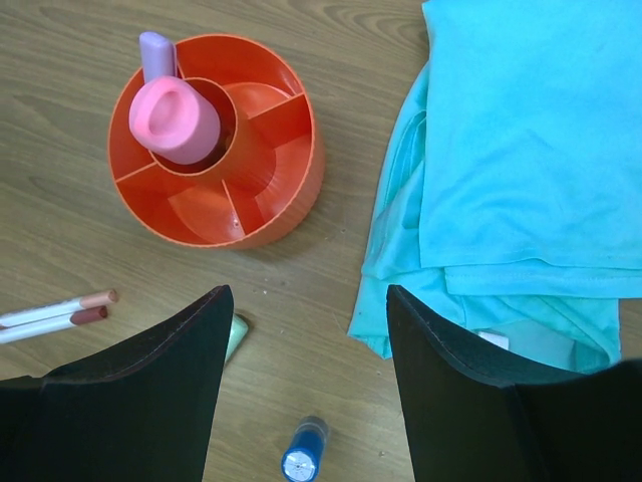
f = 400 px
Please report the distance between the lens and pixel column 536, row 208. Round it. Say it as you would aloud.
thirty-one centimetres
Looking at this photo, is pixel column 388, row 362 farther from the camera than pixel column 147, row 375?
yes
Let me know whether pixel column 25, row 268 is farther from the camera than 25 centimetres.
yes
Could you work out the distance between pixel column 25, row 268 and pixel column 285, row 429? Round it. Say it as you would aloud.
thirty centimetres
how far pixel column 147, row 375 from pixel column 321, row 447
Round it. Say it as you would aloud.
twenty-seven centimetres
the depth at pixel column 285, row 429? Round it. Say it as you would aloud.
thirty-five centimetres
pixel column 351, row 87 or pixel column 321, row 447 nearer to camera
pixel column 321, row 447
Taking depth into account, what's the distance between pixel column 536, row 208 and pixel column 351, row 87? Round it. Say it as you would aloud.
nineteen centimetres
